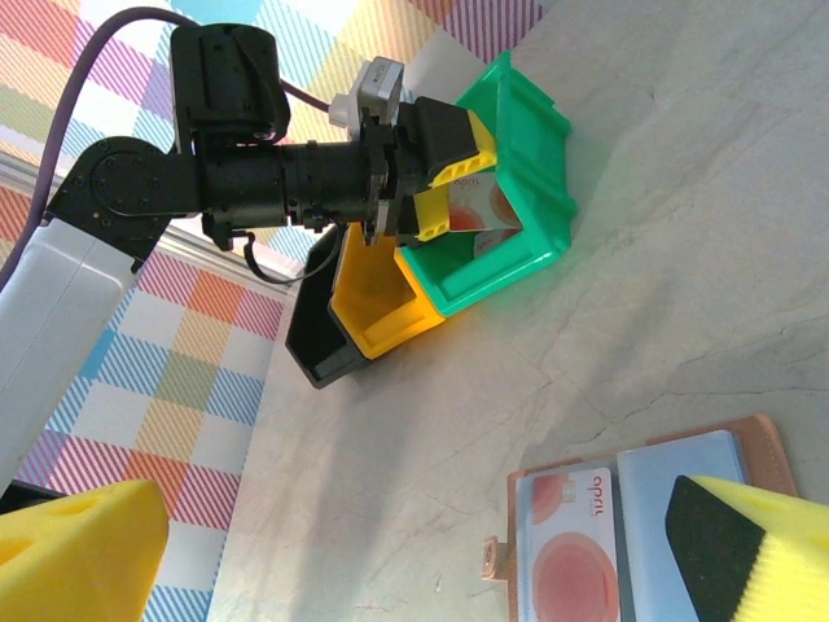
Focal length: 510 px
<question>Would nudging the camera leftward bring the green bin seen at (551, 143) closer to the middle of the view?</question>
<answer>no</answer>
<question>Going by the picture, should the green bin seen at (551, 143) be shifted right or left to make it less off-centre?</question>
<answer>left</answer>
